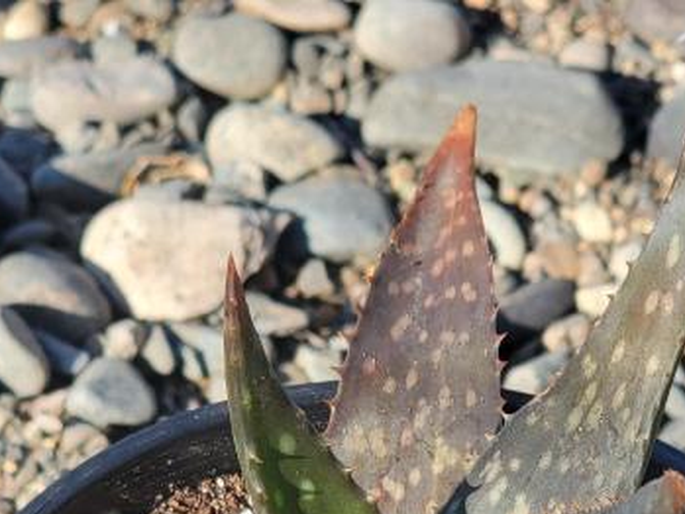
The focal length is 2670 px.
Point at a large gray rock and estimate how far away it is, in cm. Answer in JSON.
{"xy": [507, 114], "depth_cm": 80.2}
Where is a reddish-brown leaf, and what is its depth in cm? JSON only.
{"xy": [424, 350], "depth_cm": 48.8}
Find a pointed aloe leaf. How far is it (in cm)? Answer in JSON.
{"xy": [305, 509], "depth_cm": 45.6}
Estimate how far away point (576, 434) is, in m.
0.466
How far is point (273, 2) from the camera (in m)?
0.838
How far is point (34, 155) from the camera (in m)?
0.806
